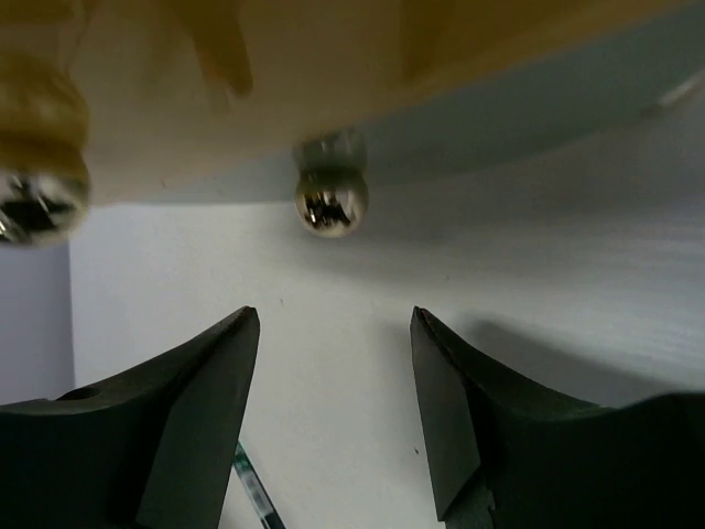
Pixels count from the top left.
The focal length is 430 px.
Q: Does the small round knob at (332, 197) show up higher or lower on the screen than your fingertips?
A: Higher.
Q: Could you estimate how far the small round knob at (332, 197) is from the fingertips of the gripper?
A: About 4.2 cm.
